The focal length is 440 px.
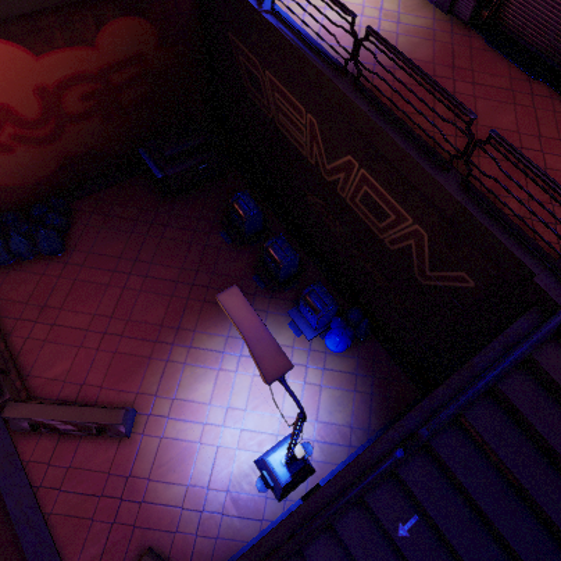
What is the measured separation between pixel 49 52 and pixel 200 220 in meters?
5.60

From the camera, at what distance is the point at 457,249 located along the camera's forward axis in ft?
25.7

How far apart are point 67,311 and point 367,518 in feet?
29.9

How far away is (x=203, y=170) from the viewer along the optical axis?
1366cm

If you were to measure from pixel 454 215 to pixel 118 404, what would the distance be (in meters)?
8.93

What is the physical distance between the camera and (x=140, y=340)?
12.2 meters

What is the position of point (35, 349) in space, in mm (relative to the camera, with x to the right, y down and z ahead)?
(-6007, 1639, 12062)

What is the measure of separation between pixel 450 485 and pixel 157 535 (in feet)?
21.2

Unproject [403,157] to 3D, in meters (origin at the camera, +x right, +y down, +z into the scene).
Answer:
(2.26, -2.26, 7.75)

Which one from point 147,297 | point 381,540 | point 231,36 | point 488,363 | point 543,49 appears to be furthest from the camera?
point 147,297

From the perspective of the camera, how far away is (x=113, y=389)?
457 inches

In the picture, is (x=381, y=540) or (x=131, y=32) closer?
(x=381, y=540)

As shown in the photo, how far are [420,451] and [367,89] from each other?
6.67 metres

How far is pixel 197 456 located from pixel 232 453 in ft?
2.58

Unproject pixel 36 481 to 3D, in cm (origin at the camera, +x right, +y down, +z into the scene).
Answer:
(-518, 428, 1073)

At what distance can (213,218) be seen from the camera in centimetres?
1399

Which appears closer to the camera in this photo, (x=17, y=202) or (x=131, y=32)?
(x=131, y=32)

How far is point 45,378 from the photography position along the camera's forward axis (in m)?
11.7

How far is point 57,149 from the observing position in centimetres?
1295

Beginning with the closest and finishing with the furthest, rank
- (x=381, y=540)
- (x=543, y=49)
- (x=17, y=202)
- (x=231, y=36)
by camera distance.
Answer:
(x=381, y=540) → (x=543, y=49) → (x=231, y=36) → (x=17, y=202)

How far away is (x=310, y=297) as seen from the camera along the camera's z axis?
1163 cm

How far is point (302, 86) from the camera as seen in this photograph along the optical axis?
31.1ft

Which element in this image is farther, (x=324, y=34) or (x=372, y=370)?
(x=372, y=370)
